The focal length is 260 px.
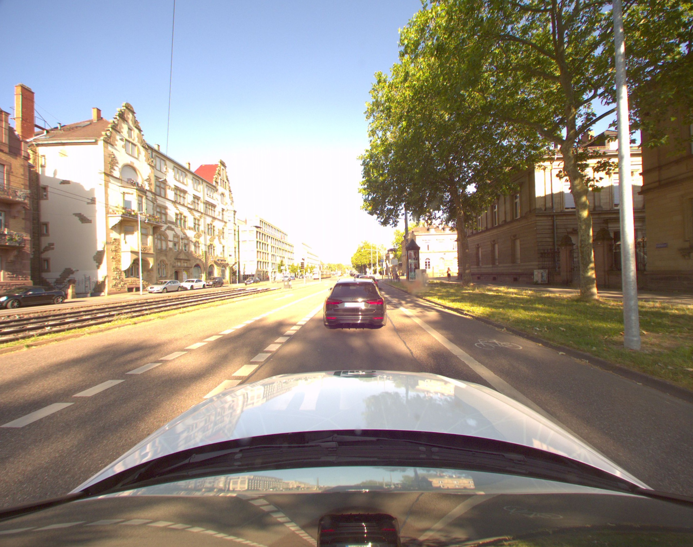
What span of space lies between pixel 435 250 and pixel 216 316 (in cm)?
5921

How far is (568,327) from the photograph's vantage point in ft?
19.5

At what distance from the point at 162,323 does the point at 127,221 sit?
95.1 ft

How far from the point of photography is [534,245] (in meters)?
20.3

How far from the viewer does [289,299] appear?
16.5 m

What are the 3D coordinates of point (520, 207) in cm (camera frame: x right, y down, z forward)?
(1435, -543, 2195)

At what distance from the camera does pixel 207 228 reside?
46138mm

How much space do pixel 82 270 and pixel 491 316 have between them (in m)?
37.5

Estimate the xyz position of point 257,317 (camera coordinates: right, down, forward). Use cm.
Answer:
(-338, 162, 934)

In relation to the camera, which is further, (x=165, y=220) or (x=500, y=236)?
(x=165, y=220)

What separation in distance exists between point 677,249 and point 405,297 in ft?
40.7

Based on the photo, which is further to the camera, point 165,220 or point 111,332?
point 165,220

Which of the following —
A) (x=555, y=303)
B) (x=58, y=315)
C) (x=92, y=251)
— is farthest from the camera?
(x=92, y=251)

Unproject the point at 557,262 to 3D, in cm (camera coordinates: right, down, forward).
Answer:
(1560, -70, 1959)

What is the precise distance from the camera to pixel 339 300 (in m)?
6.94

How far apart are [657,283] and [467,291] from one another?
8118 mm

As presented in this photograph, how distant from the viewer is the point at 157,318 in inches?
355

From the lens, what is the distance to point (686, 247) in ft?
35.7

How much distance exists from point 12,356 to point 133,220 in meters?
30.7

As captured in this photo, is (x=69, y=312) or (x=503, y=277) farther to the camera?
(x=503, y=277)

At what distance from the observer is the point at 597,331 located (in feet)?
18.0

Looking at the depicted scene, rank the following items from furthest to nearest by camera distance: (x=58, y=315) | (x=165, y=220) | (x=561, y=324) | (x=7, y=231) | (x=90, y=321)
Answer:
(x=165, y=220) > (x=7, y=231) > (x=58, y=315) > (x=90, y=321) > (x=561, y=324)

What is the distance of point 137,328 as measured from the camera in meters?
7.67
